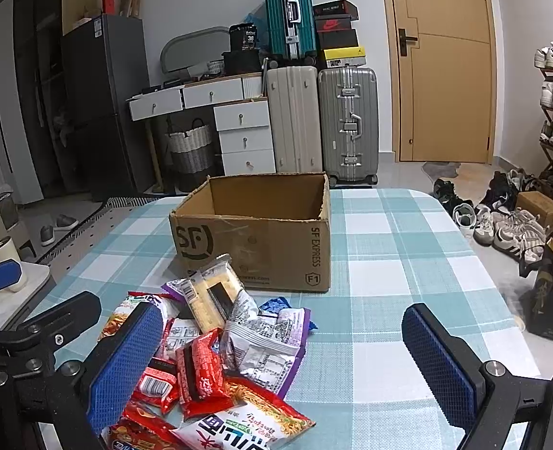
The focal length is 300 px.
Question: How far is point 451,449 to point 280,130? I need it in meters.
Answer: 1.74

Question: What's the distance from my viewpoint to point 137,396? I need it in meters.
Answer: 0.21

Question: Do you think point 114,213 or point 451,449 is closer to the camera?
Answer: point 451,449

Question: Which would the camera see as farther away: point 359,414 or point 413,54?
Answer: point 413,54

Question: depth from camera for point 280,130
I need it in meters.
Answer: 1.72

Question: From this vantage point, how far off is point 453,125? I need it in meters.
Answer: 1.98

